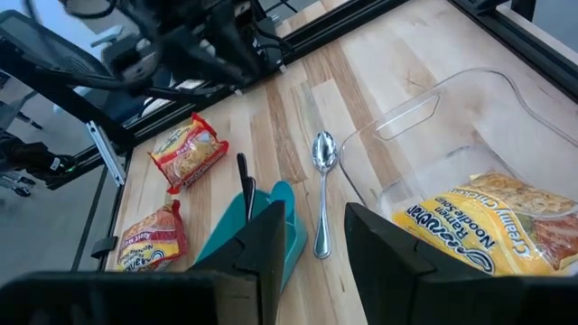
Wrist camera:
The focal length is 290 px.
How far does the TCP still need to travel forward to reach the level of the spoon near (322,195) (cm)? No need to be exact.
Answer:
approx. 26 cm
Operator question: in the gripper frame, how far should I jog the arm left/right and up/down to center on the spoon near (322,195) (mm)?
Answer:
35 mm to the right, then 126 mm down
